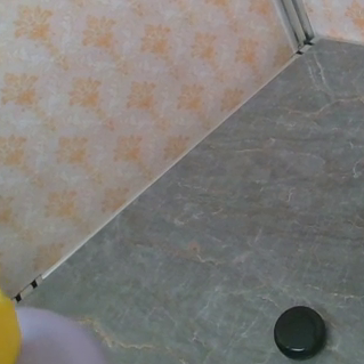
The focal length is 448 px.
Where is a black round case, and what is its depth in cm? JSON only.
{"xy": [299, 331], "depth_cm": 41.0}
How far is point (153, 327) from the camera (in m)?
0.510
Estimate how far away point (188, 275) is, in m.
0.543
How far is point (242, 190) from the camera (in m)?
0.615
